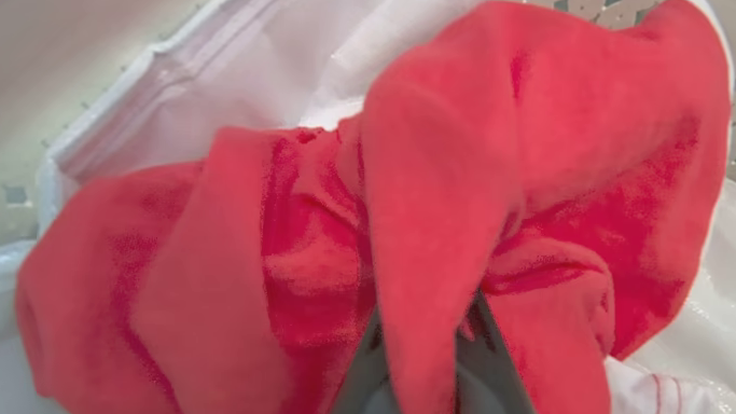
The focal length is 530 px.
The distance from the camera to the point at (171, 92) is 15.0 cm.
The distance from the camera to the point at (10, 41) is 11.2 cm.
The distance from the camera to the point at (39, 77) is 12.0 cm.
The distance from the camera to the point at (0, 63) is 11.2 cm.
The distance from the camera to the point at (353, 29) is 18.3 cm.
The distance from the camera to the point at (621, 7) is 17.2 cm.
